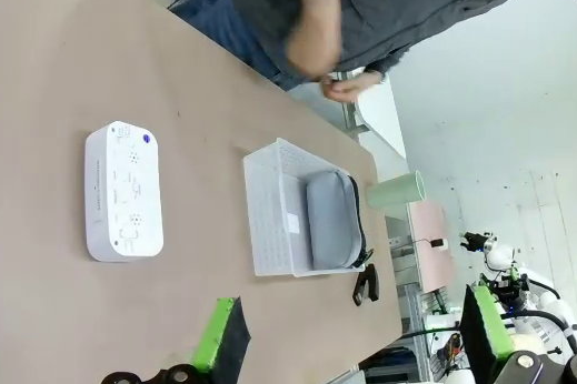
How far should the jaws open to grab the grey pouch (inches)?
3.8 inches

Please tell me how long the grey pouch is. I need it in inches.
7.4 inches

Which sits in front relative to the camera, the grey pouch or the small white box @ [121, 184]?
the small white box

